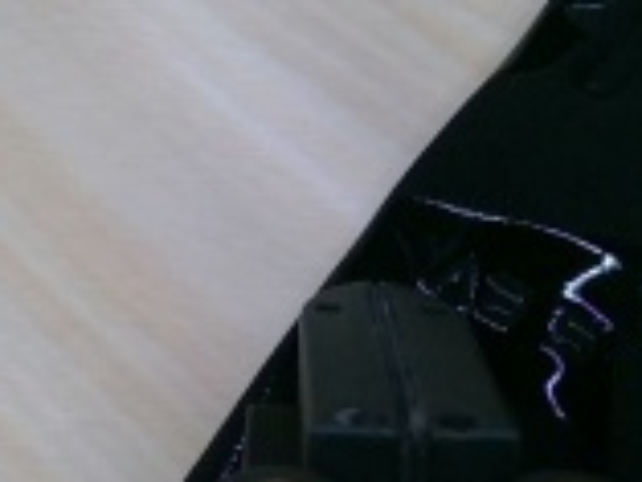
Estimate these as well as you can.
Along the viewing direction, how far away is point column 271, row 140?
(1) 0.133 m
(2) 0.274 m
1

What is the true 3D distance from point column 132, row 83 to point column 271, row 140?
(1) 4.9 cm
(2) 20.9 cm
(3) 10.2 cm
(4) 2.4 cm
4

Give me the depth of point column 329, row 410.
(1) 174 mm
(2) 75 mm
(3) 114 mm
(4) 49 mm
2

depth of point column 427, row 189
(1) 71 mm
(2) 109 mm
2

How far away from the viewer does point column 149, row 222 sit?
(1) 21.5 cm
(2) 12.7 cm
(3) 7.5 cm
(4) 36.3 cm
2

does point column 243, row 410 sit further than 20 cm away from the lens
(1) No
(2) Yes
1

